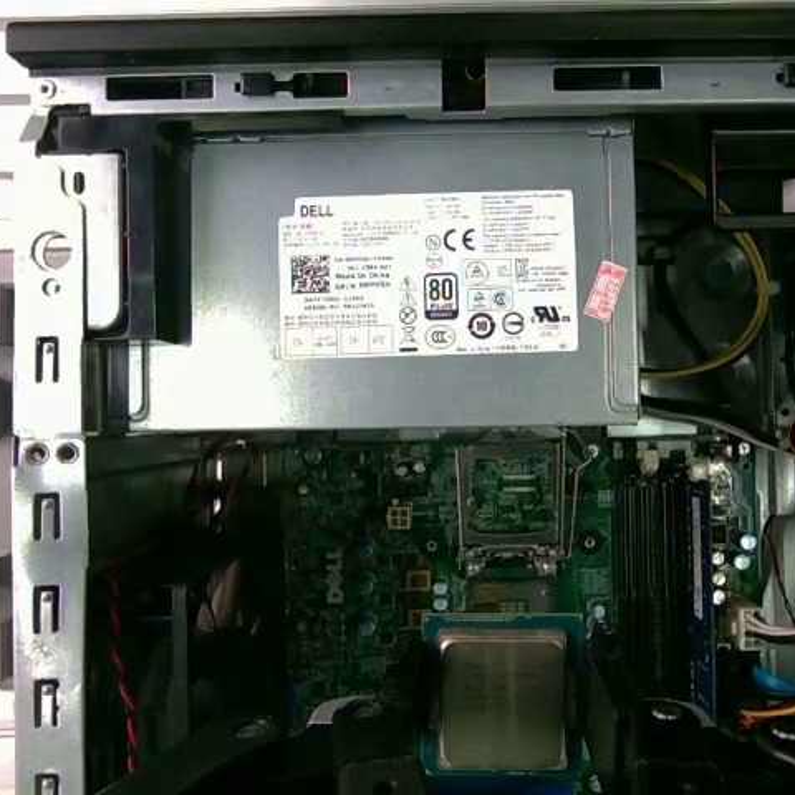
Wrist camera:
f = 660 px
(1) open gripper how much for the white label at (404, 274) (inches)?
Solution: 1.7
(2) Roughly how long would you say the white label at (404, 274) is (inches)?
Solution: 3.0
